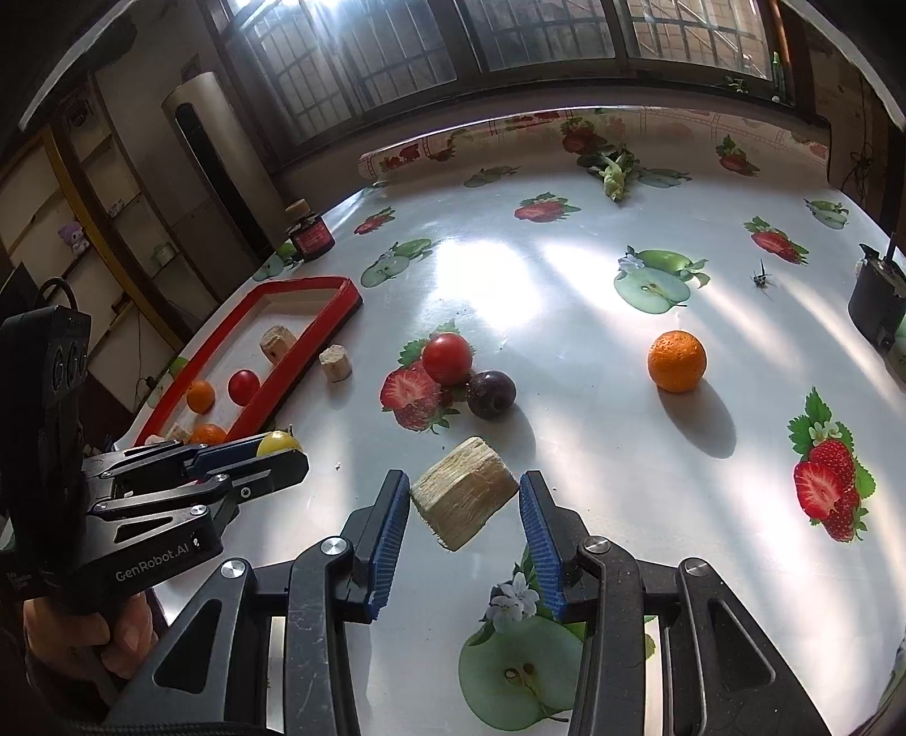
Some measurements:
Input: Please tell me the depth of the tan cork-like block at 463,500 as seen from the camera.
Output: Depth: 11 cm.
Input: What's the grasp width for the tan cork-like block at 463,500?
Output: About 3 cm.
